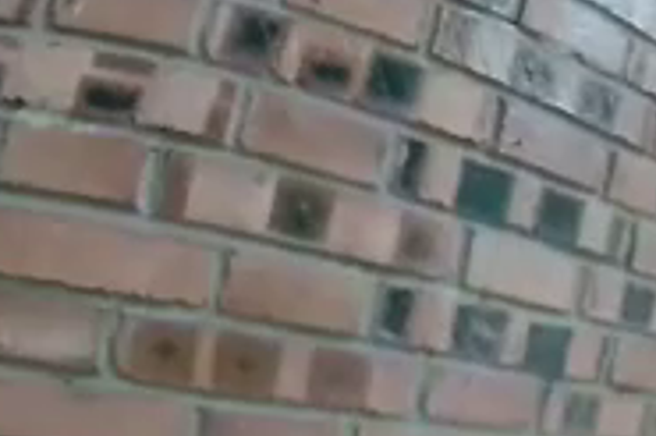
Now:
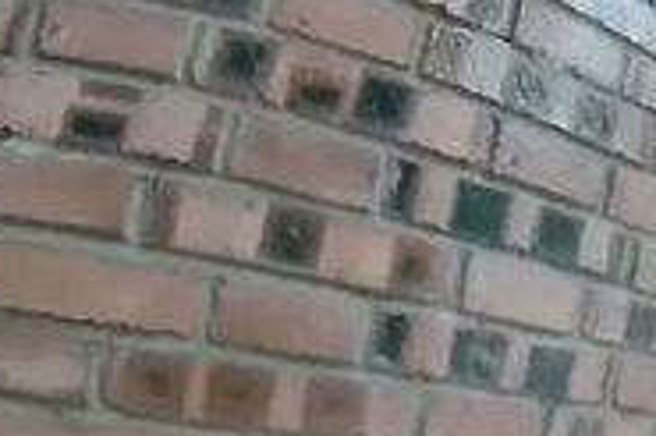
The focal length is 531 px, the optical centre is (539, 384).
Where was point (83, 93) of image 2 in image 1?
[96, 65]
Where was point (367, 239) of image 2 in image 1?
[374, 215]
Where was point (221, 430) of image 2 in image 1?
[228, 399]
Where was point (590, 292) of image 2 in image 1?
[588, 272]
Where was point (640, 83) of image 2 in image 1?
[642, 69]
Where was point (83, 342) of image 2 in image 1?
[93, 310]
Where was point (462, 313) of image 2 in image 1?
[465, 290]
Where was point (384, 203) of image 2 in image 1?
[392, 181]
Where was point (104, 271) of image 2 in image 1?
[116, 241]
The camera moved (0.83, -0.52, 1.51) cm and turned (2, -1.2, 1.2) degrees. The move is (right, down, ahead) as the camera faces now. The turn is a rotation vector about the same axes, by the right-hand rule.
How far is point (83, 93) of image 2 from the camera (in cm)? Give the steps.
In image 1: (96, 65)
Lens distortion: too large to triangulate
Depth ≈ 28.0 cm
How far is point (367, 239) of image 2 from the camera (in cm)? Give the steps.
In image 1: (374, 215)
Lens distortion: too large to triangulate
Depth ≈ 39.8 cm
